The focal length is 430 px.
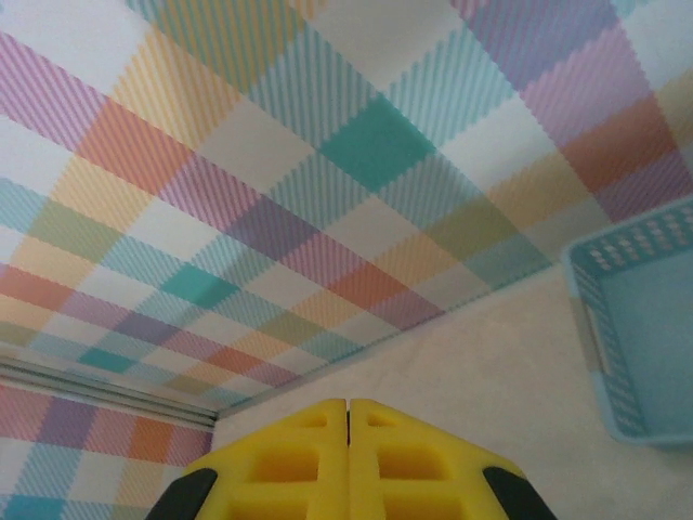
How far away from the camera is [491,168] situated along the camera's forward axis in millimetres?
451

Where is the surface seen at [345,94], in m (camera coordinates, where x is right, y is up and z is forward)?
(0.004, 0.151, 0.384)

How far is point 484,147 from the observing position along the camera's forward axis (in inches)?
16.92

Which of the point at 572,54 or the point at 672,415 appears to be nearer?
the point at 572,54

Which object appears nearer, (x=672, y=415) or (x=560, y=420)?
(x=672, y=415)

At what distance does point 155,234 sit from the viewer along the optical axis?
20.89 inches

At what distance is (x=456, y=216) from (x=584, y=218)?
0.511ft

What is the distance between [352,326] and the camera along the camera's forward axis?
715 millimetres

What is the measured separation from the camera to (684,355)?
41.2cm

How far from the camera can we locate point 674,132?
417mm

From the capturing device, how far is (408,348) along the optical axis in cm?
67.7

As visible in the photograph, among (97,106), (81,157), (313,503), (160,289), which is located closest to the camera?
(313,503)

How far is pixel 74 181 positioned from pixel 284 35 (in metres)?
0.290

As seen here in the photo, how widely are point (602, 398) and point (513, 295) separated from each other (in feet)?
0.721

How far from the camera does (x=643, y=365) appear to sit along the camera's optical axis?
1.417ft

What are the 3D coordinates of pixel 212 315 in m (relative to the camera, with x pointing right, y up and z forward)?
(-0.208, -0.088, 0.686)

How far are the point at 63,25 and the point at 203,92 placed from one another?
11.2 centimetres
